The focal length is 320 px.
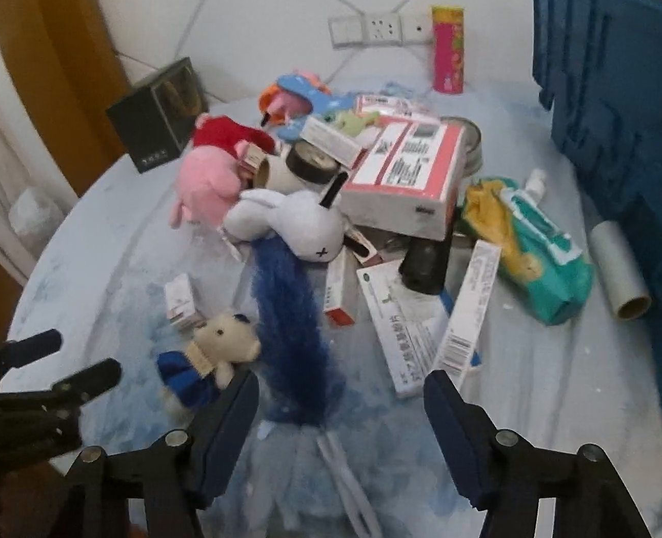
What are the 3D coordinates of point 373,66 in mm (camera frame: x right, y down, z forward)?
(98, -501, 660)

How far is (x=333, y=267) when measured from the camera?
28.3cm

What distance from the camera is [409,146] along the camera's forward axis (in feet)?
0.83

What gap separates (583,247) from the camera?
0.867 feet

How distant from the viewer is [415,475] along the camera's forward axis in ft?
0.60

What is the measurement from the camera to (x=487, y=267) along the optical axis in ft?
0.72

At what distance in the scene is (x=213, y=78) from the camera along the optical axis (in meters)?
0.72

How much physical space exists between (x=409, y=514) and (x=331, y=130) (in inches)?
13.50

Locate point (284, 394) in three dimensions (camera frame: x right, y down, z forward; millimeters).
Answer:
(-38, 100, 238)

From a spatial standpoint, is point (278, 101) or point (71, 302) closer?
point (71, 302)

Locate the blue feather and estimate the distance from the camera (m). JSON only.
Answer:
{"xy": [291, 316], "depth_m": 0.266}

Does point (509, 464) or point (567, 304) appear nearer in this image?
point (509, 464)

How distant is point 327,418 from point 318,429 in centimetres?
1.1

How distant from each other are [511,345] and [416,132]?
206 mm

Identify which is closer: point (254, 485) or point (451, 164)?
point (254, 485)

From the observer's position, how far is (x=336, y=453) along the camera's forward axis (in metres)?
0.20

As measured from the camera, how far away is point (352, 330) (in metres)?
0.27

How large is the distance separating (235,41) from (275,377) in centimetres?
80.9
